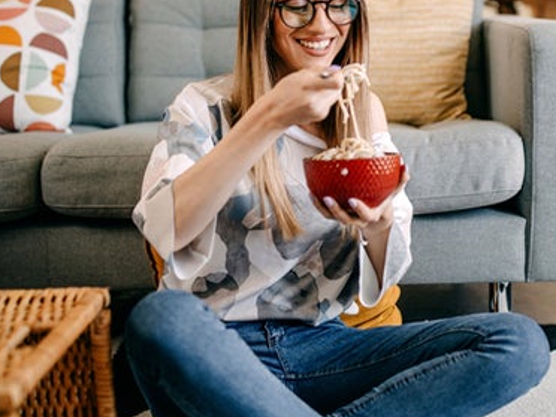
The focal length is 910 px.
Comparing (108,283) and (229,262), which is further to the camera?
(108,283)

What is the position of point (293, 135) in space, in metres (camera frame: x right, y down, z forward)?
(0.02, -0.11, 1.37)

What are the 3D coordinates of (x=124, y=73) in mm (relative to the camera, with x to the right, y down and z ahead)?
(-439, -388, 2672)

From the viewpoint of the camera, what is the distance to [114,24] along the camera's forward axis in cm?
263

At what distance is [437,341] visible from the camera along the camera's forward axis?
1.29m

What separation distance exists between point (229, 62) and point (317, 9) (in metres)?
1.32

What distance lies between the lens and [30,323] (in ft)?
3.61

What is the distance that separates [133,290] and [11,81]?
63 cm

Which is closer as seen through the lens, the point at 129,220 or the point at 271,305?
the point at 271,305

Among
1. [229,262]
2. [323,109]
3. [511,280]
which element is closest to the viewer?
[323,109]

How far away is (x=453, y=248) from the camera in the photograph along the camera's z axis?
194cm

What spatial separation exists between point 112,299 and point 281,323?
1016 millimetres

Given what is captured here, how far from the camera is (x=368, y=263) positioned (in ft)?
4.37

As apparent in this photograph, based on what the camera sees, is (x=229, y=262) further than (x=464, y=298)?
No

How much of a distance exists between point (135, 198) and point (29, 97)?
61 centimetres

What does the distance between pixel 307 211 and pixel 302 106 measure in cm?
30

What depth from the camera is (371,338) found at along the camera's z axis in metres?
1.36

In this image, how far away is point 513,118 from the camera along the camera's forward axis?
2.02m

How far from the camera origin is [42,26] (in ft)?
8.15

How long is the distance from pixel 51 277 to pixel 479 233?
96 centimetres

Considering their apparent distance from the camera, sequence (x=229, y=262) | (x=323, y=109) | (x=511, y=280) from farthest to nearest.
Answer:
(x=511, y=280), (x=229, y=262), (x=323, y=109)

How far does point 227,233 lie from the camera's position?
134cm

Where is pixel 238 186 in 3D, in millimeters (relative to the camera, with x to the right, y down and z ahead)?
(-56, -32, 1309)
